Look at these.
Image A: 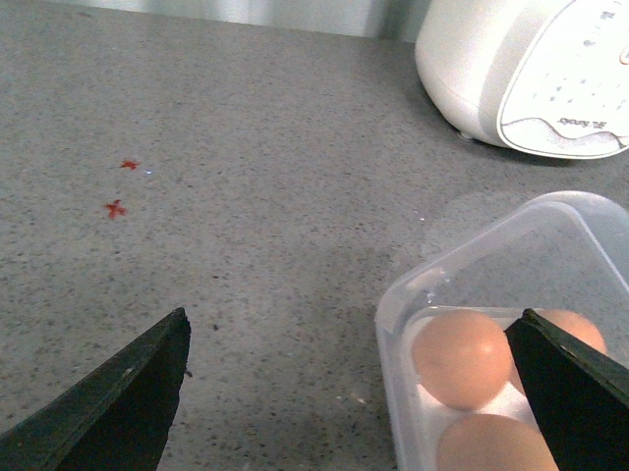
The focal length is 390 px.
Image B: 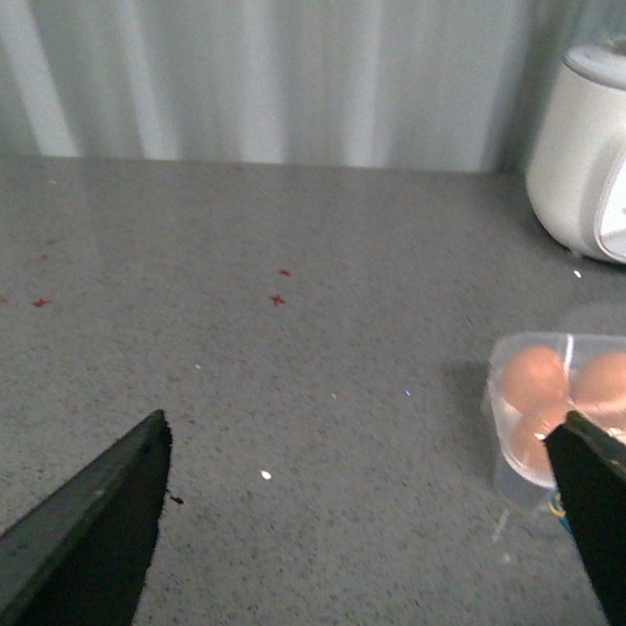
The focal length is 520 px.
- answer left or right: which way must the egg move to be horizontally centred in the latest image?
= left
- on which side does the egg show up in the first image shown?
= right
